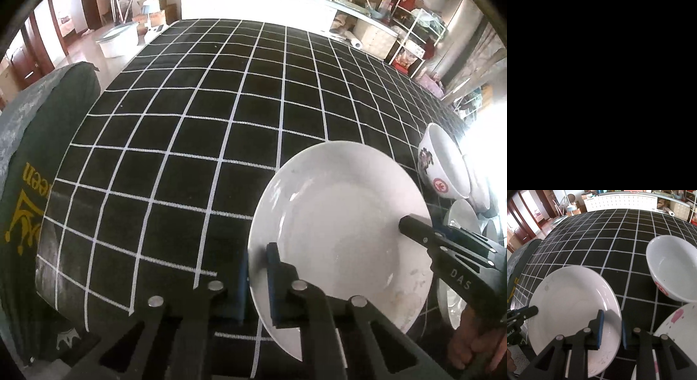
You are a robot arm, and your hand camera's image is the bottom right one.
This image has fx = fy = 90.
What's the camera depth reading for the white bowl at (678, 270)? 4.4 in
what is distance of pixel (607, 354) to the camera 3.3 in
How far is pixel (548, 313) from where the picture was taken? 5.9 in
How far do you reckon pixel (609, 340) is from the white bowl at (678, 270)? 5.9 in
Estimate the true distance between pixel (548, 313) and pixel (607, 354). 5.1 in
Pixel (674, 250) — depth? 4.3 in
